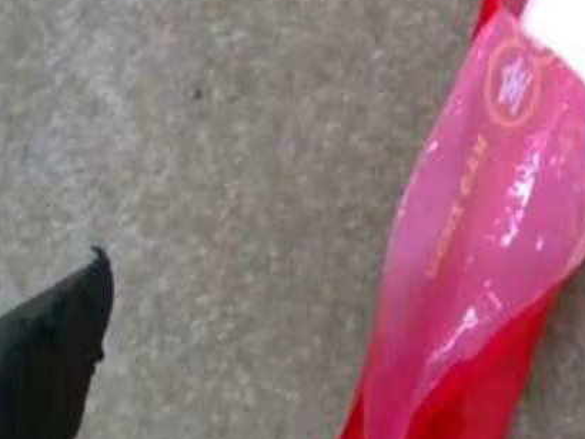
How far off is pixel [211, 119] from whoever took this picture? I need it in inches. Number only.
10.9

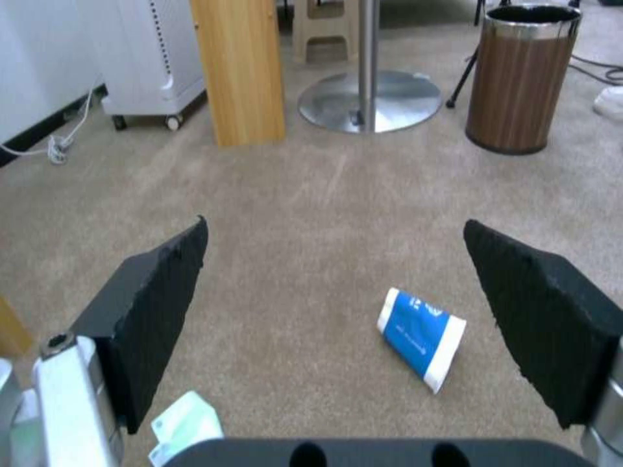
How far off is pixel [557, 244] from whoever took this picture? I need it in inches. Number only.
25.5

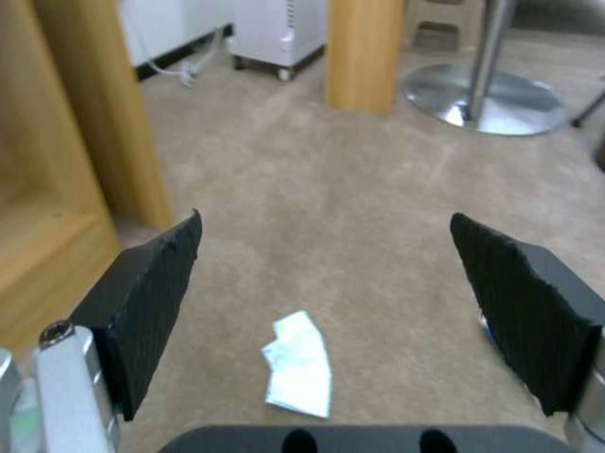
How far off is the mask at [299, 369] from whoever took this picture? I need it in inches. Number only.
18.2

